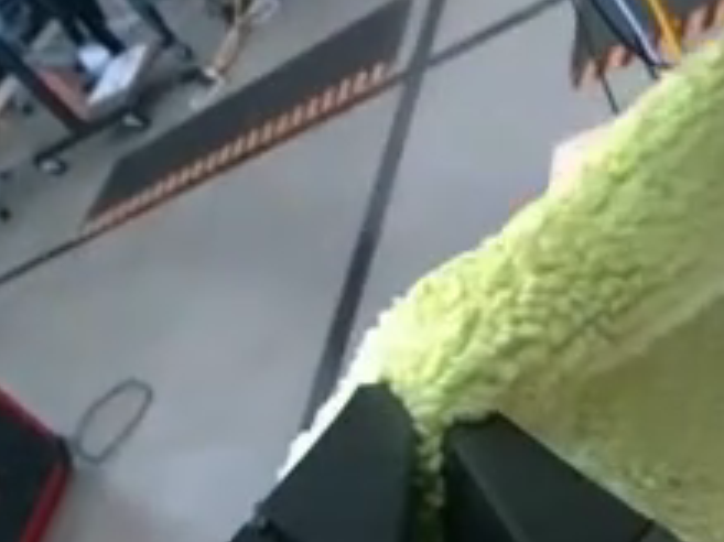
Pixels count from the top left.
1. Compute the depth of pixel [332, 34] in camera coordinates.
3.65 m
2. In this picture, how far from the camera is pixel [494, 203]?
2.35 m
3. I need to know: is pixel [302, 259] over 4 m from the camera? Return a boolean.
False
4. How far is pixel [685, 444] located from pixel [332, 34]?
3.62 m
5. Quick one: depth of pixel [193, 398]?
2.56 m
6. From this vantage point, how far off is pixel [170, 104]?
4.21 m
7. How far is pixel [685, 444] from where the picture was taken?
0.13 m
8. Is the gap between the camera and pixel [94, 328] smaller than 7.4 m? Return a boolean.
True
